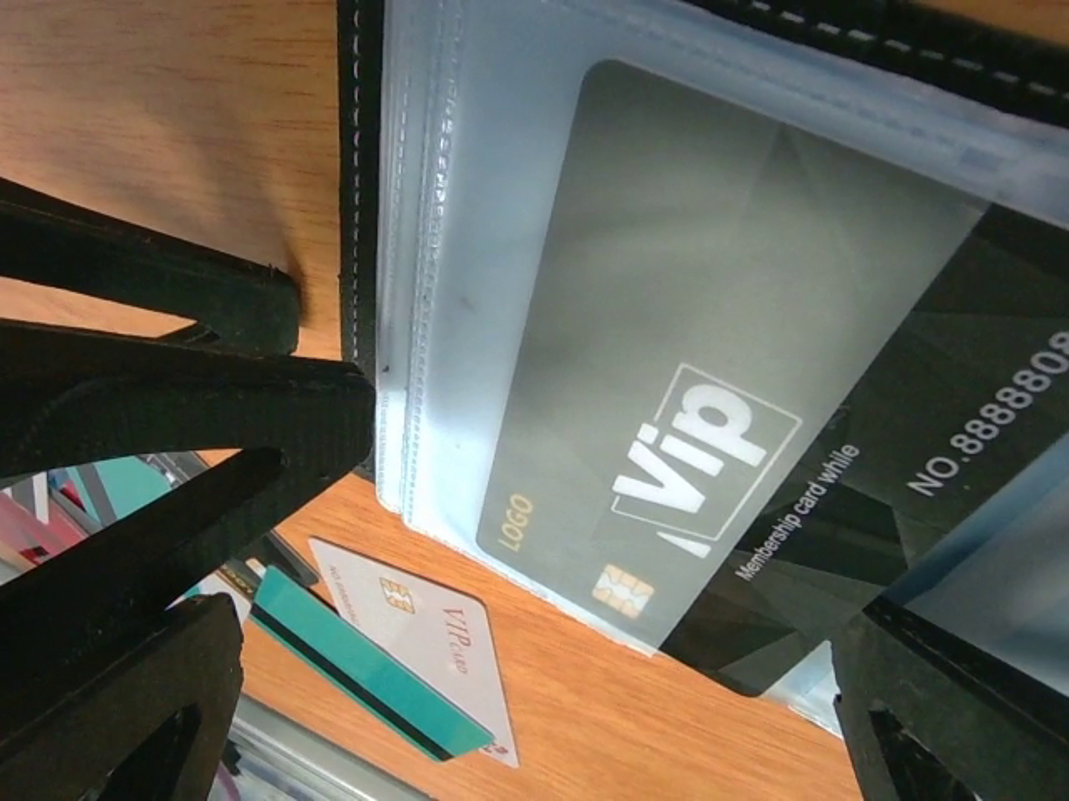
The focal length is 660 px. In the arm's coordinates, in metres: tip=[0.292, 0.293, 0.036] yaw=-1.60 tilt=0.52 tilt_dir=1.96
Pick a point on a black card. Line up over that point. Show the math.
Black card: at (792, 354)
Where the gripper would land: (575, 558)
Error right in the image ~ 0.023 m
Error up in the image ~ 0.047 m
Image right, in the arm's axes = (cos(yaw), sin(yaw)) = (cos(-1.60), sin(-1.60)) = (-0.029, -1.000)
Image up, in the arm's axes = (-sin(yaw), cos(yaw)) = (1.000, -0.029)
Move = error right * image right + error up * image up = 0.023 * (-0.029, -1.000) + 0.047 * (1.000, -0.029) = (0.046, -0.024) m
Goal = tip + move = (0.292, 0.293) + (0.046, -0.024) = (0.338, 0.269) m
Distance to move = sqrt(0.046**2 + (-0.024)**2) = 0.052 m
Already lined up (within 0.02 m)? 0.052 >= 0.02, so no
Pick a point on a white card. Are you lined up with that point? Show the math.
White card: at (431, 626)
Where the gripper would land: (575, 558)
Error right in the image ~ -0.044 m
Error up in the image ~ -0.065 m
Image right, in the arm's axes = (cos(yaw), sin(yaw)) = (cos(-1.60), sin(-1.60)) = (-0.029, -1.000)
Image up, in the arm's axes = (-sin(yaw), cos(yaw)) = (1.000, -0.029)
Move = error right * image right + error up * image up = -0.044 * (-0.029, -1.000) + (-0.065) * (1.000, -0.029) = (-0.064, 0.046) m
Goal = tip + move = (0.292, 0.293) + (-0.064, 0.046) = (0.228, 0.339) m
Distance to move = sqrt((-0.064)**2 + 0.046**2) = 0.079 m
Lined up (within 0.02 m)? 0.079 >= 0.02, so no
